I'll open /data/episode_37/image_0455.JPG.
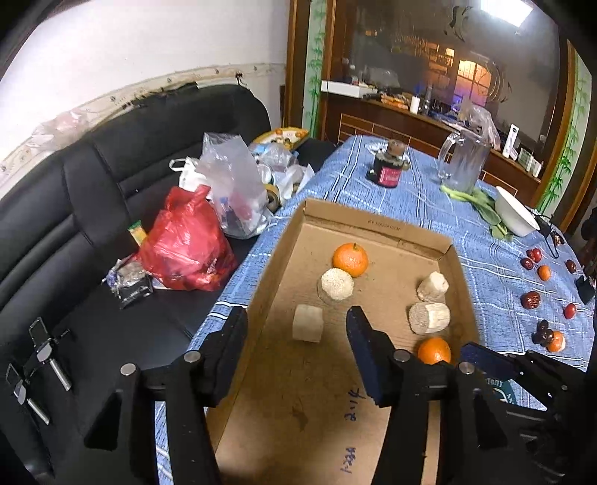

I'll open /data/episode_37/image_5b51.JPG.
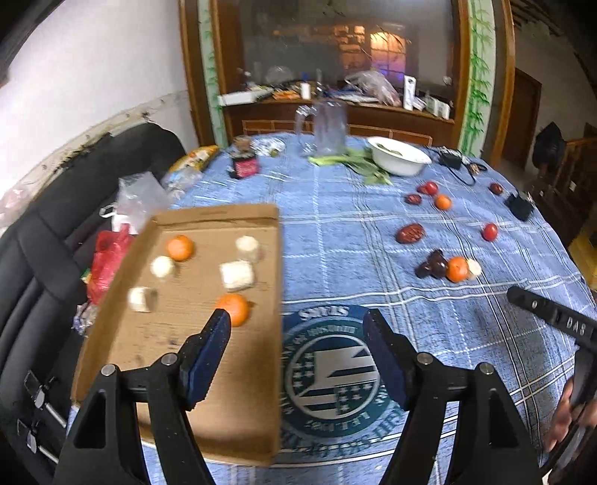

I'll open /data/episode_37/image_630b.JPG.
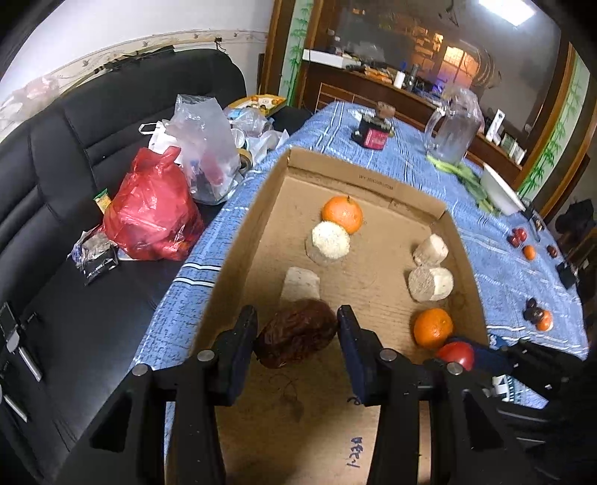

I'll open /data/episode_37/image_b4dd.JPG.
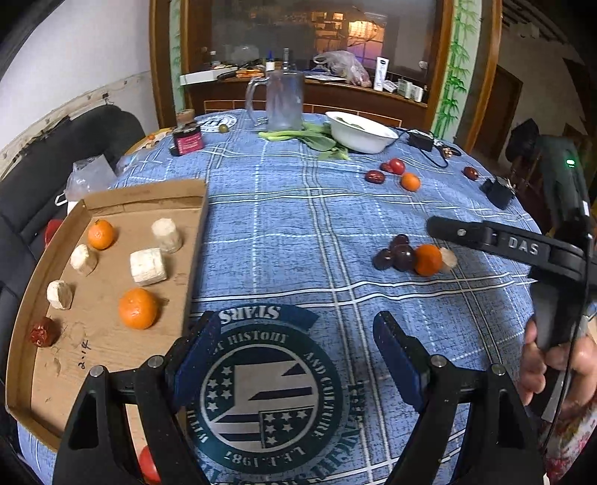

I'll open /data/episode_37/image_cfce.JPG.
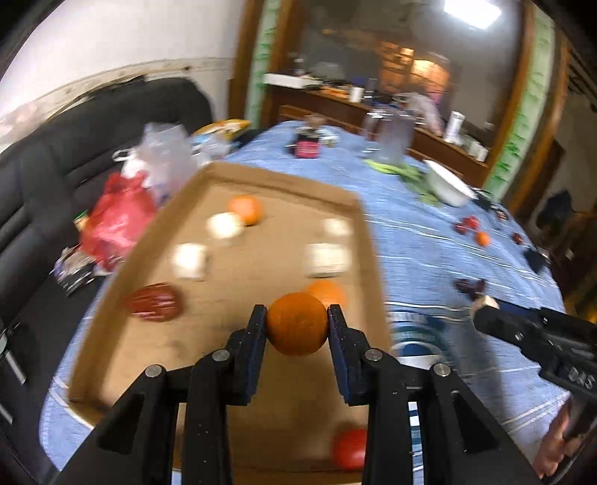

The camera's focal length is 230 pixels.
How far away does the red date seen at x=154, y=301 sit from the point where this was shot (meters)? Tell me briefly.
Around 0.14 m.
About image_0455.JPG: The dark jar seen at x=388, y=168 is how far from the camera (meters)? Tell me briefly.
About 0.38 m.
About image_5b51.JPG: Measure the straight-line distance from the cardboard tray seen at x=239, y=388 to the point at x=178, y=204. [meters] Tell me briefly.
0.35 m
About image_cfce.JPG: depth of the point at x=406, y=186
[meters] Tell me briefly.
I'd say 0.45 m.
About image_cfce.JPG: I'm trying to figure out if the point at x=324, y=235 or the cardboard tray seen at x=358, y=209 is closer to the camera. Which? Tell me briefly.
The point at x=324, y=235.
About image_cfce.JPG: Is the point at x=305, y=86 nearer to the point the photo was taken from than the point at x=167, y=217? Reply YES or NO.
NO.
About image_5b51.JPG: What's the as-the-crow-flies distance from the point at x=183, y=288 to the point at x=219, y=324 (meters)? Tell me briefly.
About 0.18 m.
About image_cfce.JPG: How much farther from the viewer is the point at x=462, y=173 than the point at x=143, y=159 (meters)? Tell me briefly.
0.32 m behind.
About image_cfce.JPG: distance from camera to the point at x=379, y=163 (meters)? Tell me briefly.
Close to 0.48 m.
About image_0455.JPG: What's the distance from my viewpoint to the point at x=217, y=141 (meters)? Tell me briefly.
Looks like 0.64 m.
